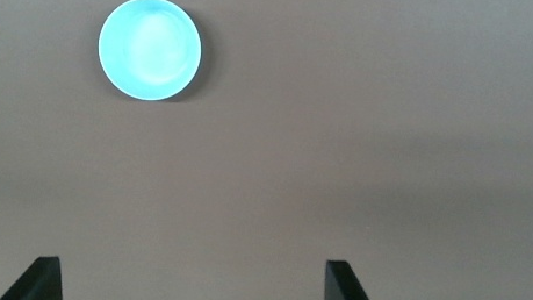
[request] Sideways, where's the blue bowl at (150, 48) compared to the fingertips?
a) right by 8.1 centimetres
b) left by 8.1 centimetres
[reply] b)
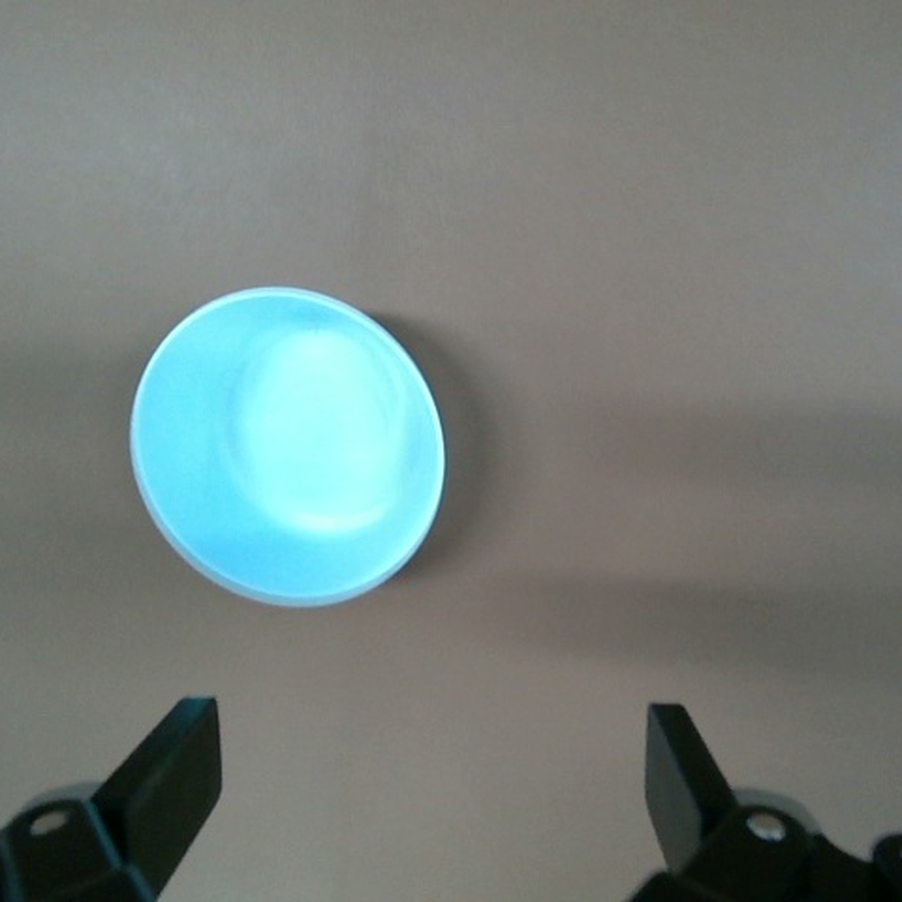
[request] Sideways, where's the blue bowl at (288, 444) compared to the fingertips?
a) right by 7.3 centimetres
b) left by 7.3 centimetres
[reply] b)
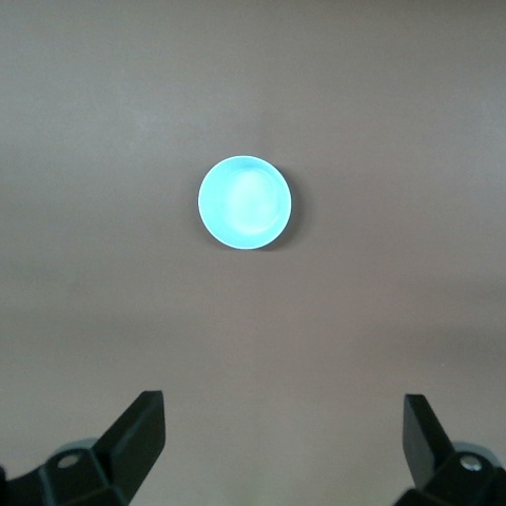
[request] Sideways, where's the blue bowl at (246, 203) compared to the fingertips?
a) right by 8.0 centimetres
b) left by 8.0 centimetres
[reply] b)
